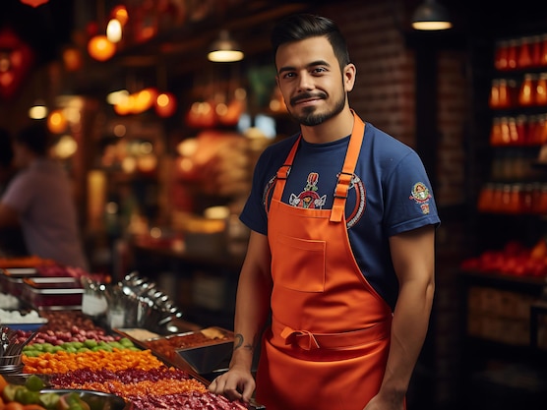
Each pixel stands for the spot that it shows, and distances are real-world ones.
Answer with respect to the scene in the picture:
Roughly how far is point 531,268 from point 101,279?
10.6 feet

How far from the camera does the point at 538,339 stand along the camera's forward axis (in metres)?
5.61

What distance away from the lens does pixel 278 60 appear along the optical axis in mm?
2989

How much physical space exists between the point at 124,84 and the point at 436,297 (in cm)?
685

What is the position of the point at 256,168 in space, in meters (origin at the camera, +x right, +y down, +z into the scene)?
(-0.07, -0.15, 3.29)

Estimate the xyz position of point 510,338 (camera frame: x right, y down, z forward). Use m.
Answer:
(1.78, 1.01, 6.20)

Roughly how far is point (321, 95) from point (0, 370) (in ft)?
4.84

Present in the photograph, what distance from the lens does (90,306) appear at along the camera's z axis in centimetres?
401

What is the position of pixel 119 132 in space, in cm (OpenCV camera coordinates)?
(-267, -126, 1418)

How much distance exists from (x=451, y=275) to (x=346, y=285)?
12.9ft

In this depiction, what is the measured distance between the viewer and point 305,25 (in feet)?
9.52

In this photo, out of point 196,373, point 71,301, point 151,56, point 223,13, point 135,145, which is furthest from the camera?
point 135,145

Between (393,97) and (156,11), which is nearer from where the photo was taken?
(393,97)

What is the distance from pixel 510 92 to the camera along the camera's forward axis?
6.42m

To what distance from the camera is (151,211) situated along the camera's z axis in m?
13.0

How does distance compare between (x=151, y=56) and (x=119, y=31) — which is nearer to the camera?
(x=119, y=31)

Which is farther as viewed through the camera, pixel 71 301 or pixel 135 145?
pixel 135 145

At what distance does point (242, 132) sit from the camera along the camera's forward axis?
31.7 ft

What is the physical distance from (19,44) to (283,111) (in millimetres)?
2549

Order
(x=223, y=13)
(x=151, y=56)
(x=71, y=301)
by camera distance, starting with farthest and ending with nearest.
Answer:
(x=151, y=56) > (x=223, y=13) > (x=71, y=301)

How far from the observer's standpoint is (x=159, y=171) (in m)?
12.2

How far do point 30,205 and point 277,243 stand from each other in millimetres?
3926

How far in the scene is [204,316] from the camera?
27.5 feet
